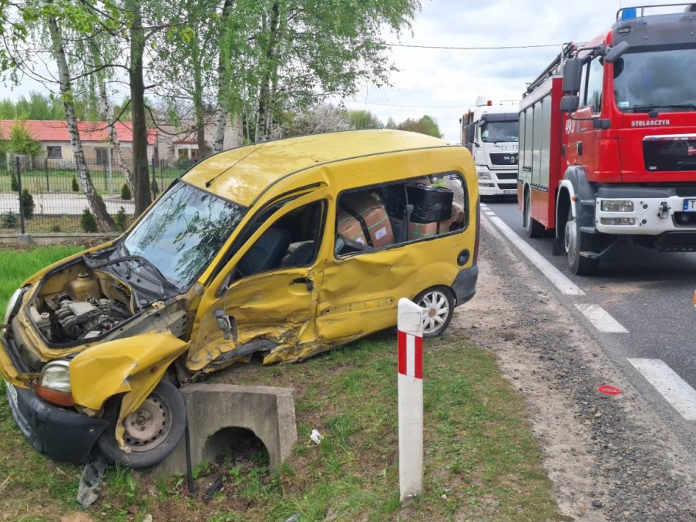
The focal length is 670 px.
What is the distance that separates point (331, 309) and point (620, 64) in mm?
5049

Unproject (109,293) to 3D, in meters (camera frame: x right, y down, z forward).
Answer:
(-1.96, 0.27, 5.48)

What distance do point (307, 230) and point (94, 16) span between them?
5.19 m

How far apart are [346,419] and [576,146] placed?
6261 mm

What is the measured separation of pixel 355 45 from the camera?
1536 centimetres

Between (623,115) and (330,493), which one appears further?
(623,115)

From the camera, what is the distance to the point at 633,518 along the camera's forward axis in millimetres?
3309

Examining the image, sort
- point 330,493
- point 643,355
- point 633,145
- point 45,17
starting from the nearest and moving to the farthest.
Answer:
point 330,493
point 643,355
point 633,145
point 45,17

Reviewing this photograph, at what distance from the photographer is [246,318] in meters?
5.39

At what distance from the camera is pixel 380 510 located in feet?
11.8

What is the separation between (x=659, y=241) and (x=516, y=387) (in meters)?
4.31

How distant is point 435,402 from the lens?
15.7 feet

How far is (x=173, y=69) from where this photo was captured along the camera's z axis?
12.9 metres

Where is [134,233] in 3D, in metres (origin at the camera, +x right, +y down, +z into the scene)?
(-1.98, -0.26, 6.18)

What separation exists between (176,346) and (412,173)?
2.77 metres

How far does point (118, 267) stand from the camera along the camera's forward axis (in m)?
5.56

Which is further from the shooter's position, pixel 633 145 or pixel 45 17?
pixel 45 17

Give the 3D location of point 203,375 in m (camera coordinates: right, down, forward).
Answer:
(-1.13, 0.89, 5.23)

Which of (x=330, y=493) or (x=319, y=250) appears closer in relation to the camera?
(x=330, y=493)

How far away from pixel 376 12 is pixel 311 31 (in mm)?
1386

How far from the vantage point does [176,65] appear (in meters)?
12.8

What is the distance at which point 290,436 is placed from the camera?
15.6 ft

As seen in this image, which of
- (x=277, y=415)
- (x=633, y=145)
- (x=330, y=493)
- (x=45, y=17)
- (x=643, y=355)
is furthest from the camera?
(x=45, y=17)
